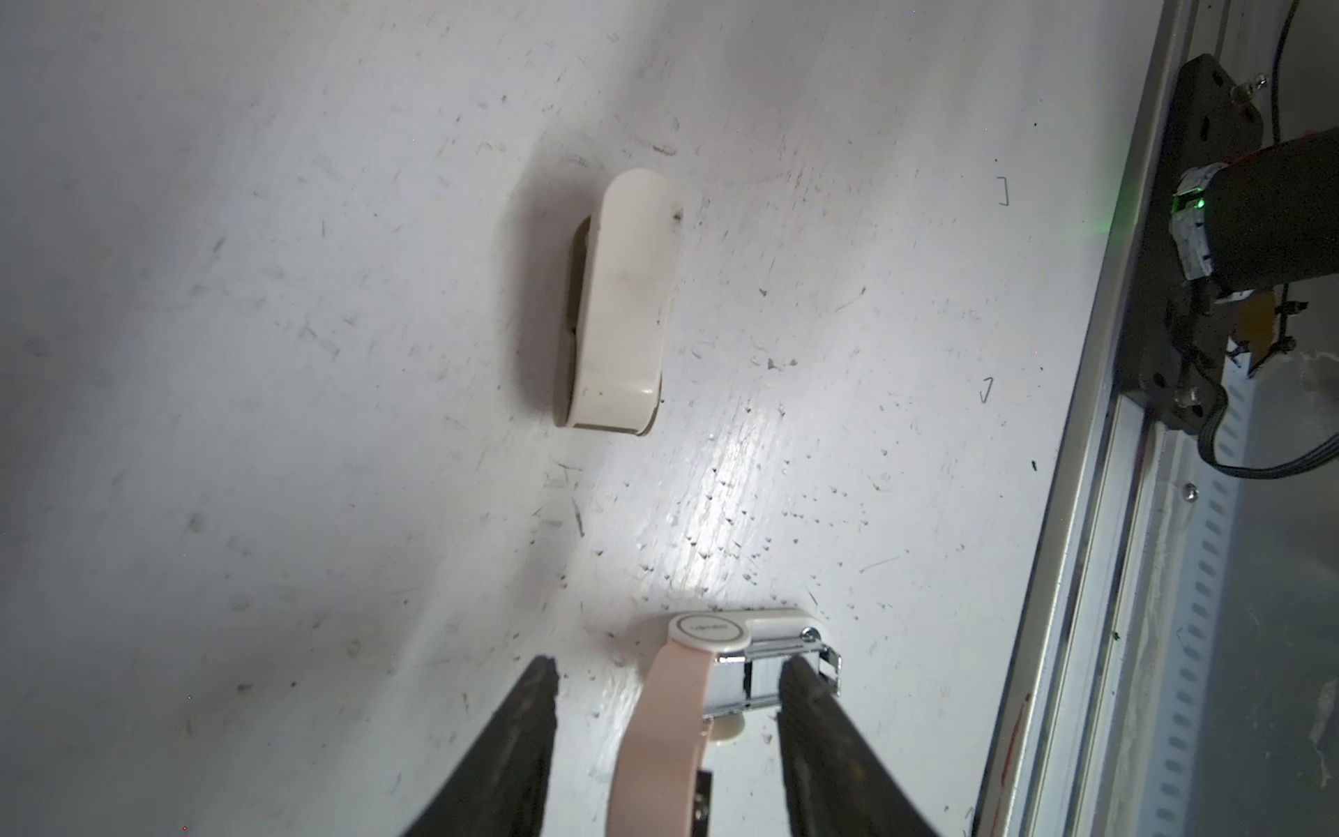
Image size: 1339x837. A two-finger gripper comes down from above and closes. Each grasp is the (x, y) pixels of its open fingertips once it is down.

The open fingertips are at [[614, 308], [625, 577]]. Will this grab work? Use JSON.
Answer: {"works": false, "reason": "finger_hits_object"}

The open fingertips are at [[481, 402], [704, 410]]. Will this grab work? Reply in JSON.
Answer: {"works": true}

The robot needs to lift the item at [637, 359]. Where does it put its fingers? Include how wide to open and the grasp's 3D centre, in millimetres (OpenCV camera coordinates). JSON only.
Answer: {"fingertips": [[532, 315], [678, 334]], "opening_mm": 46, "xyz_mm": [-18, -24, 146]}

